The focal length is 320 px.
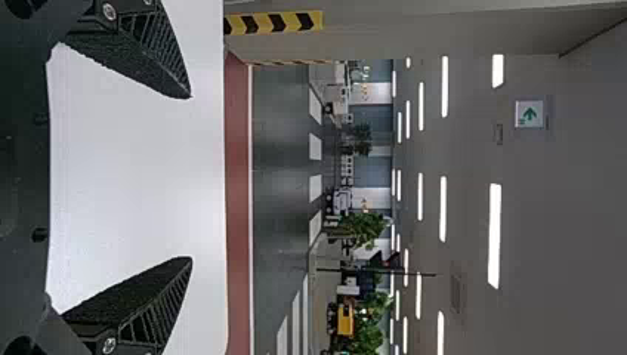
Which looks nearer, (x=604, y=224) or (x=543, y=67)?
(x=604, y=224)

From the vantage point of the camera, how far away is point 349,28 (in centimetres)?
217.5

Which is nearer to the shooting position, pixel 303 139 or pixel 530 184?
pixel 530 184

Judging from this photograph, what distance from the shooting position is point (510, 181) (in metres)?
3.52

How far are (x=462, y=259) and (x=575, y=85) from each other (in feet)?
11.24

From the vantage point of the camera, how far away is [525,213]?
10.472 ft

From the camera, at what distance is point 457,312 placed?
17.782ft

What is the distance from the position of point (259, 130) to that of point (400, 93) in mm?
5738

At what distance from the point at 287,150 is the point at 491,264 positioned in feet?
10.07

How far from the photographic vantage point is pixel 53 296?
0.26 metres

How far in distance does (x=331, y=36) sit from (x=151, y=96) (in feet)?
7.03

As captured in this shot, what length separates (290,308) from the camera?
15.639 ft

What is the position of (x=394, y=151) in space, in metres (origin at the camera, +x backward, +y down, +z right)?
(-8.988, -0.686, 2.119)

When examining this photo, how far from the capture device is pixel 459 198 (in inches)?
210.33

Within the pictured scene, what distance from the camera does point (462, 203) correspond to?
16.962 ft

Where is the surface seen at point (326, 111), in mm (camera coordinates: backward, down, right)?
(-8418, -1688, 204)

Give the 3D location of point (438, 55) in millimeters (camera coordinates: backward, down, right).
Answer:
(-2670, -1009, 1004)

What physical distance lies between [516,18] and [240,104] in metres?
2.19

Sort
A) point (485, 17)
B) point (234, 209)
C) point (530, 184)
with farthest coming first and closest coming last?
point (530, 184) → point (234, 209) → point (485, 17)

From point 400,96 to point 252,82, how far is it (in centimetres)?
582.5

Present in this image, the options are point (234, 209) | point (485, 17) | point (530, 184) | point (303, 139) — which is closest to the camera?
point (485, 17)

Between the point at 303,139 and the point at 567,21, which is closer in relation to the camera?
the point at 567,21

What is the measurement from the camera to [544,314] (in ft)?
9.41
